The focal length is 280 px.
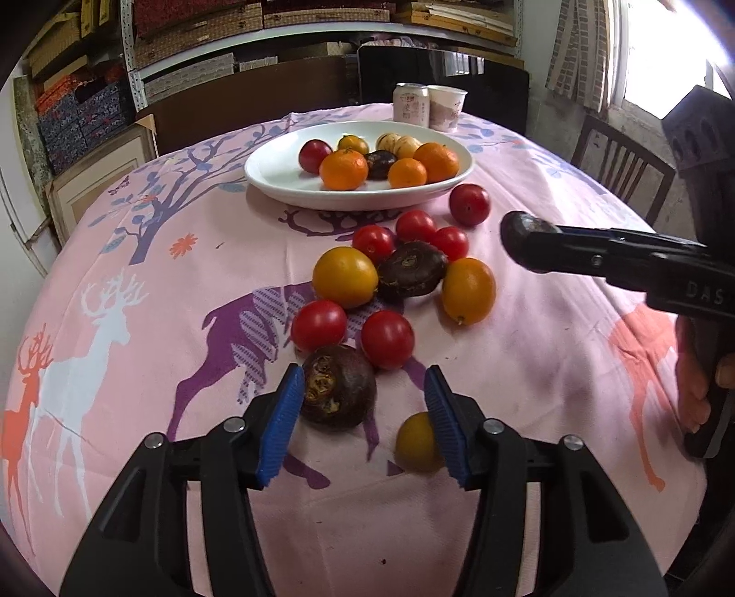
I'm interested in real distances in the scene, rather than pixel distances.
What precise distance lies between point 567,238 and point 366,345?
0.111 m

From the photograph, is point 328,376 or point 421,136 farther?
point 421,136

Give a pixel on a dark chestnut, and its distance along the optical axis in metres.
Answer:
(338, 388), 0.117 metres

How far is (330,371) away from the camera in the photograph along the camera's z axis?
121 mm

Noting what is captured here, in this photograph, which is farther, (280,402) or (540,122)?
(540,122)

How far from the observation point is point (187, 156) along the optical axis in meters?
0.406

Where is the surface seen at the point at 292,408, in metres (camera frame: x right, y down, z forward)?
(-0.027, 0.040, 0.099)

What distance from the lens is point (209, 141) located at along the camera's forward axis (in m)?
0.444

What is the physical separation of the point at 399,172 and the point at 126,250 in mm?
304

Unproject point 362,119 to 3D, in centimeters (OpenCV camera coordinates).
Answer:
(-0.2, -36.4, 47.6)

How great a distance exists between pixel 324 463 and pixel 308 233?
0.175m

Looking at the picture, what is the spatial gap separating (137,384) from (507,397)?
22.9 centimetres

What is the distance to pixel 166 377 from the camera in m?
0.143

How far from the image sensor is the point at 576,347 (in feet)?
0.487

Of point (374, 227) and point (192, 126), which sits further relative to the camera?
point (192, 126)

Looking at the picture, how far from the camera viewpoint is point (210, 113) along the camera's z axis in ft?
2.645

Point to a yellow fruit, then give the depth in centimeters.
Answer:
(416,443), 10.6 centimeters

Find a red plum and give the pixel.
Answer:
(469, 205)

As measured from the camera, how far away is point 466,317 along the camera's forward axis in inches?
6.09

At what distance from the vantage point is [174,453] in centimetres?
6.0

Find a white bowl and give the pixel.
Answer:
(276, 182)
